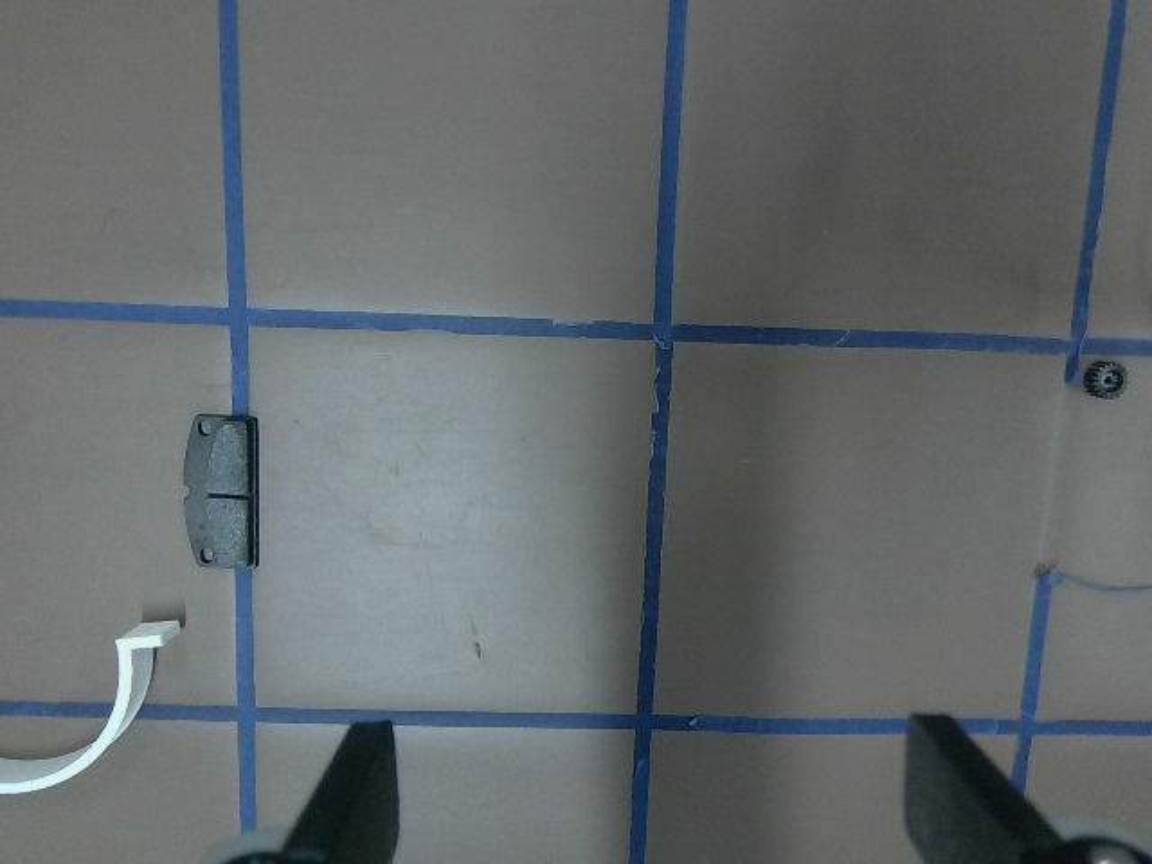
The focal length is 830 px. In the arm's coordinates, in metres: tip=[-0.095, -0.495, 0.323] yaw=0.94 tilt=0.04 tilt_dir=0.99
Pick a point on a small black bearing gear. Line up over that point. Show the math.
Small black bearing gear: at (1106, 378)
Where the gripper would land: (584, 471)
Gap right in the picture ≈ 0.306 m
Gap up in the picture ≈ 0.048 m
Picture right, in the arm's axes = (cos(yaw), sin(yaw)) = (cos(0.94), sin(0.94)) = (0.590, 0.808)
Picture up, in the arm's axes = (-sin(yaw), cos(yaw)) = (-0.808, 0.590)
Move = gap right * picture right + gap up * picture up = 0.306 * (0.590, 0.808) + 0.048 * (-0.808, 0.590) = (0.142, 0.276) m
Target = tip + move = (-0.095, -0.495) + (0.142, 0.276) = (0.047, -0.219) m
Distance to move = sqrt(0.142^2 + 0.276^2) = 0.310 m
Lined up before moving (within 0.02 m)? 0.310 >= 0.02, so no
